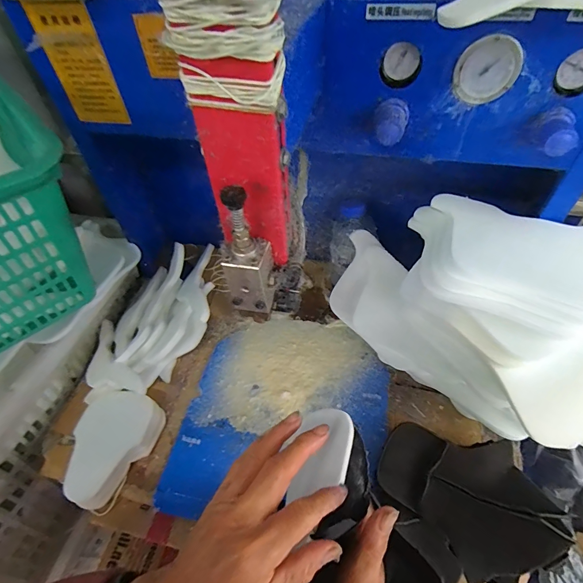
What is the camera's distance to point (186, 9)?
19.5 cm

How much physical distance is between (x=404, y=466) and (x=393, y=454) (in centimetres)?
1.8

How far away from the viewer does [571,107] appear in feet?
1.151

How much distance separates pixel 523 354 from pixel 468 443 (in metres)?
0.166

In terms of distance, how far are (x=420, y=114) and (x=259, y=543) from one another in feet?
1.376

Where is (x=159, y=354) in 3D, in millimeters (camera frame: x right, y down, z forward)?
(-209, 101, 555)

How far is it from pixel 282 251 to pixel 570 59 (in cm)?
32.6

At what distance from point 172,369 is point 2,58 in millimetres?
698

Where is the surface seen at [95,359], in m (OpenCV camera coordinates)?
(-0.330, 0.116, 0.589)

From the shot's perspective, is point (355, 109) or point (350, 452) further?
point (355, 109)

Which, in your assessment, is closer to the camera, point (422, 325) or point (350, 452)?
point (350, 452)

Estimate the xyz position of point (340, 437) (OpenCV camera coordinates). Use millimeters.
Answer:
(47, 139, 332)

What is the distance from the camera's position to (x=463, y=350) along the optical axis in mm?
439

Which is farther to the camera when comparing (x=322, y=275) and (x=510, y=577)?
(x=322, y=275)

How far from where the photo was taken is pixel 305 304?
660mm

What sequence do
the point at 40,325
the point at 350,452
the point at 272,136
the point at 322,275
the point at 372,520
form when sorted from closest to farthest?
the point at 272,136, the point at 372,520, the point at 350,452, the point at 40,325, the point at 322,275

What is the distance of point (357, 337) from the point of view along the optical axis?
1.999 feet

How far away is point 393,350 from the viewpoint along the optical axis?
1.732 feet

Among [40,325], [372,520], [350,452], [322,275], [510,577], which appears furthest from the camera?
[322,275]

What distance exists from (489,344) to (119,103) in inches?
21.43

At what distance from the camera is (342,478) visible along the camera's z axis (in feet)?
0.987

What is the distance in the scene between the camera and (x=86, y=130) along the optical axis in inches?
19.50

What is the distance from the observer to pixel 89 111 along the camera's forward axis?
47.6 centimetres
